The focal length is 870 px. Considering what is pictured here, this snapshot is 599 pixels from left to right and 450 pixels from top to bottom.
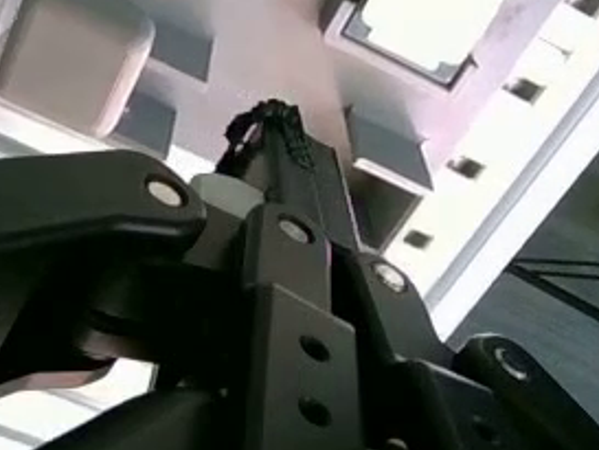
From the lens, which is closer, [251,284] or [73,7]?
[251,284]

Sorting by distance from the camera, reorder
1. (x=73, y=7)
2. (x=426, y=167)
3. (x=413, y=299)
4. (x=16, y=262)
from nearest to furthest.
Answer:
1. (x=16, y=262)
2. (x=413, y=299)
3. (x=73, y=7)
4. (x=426, y=167)

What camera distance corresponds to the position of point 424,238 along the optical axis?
395 millimetres

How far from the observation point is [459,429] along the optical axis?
0.095m

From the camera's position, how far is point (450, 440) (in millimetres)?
93

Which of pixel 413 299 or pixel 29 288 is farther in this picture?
pixel 413 299

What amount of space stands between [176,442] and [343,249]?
0.057 metres

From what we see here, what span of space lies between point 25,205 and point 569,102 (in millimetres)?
299

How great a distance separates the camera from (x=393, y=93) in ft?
1.136

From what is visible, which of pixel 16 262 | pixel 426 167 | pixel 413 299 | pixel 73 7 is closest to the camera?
pixel 16 262

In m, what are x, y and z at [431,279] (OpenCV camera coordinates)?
(0.059, 0.025, 0.403)

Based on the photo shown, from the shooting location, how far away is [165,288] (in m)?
0.112

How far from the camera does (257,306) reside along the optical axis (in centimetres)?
10.0

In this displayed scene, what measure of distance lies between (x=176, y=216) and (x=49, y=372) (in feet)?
0.084

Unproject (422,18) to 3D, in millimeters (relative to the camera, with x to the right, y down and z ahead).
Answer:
(43, -74, 314)

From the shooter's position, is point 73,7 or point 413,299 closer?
point 413,299

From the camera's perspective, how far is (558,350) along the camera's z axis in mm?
1529

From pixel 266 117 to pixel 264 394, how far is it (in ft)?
0.312

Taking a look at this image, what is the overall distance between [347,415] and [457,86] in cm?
25.8

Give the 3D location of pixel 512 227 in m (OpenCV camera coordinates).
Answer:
(0.092, 0.001, 0.389)

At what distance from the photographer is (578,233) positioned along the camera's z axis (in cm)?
140.0

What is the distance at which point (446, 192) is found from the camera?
0.379 meters

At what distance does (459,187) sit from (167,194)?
27.4cm
